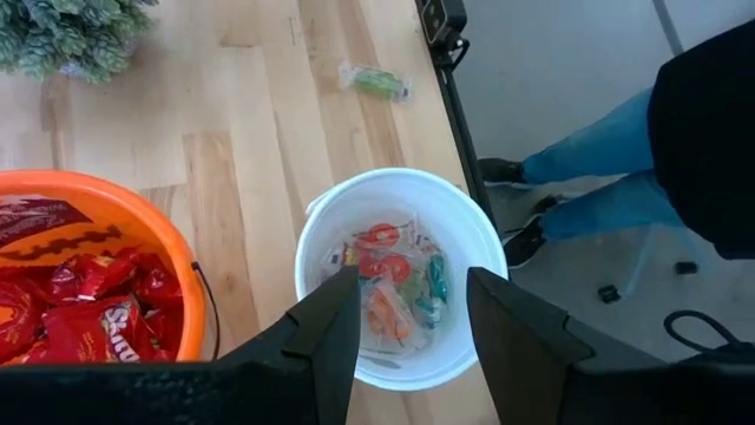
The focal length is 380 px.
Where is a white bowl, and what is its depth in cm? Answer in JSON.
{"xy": [325, 230], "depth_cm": 27.8}
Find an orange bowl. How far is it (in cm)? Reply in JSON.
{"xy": [132, 217], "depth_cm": 22.0}
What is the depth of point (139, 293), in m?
0.268
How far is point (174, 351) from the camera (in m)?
0.270
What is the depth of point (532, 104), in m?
1.493
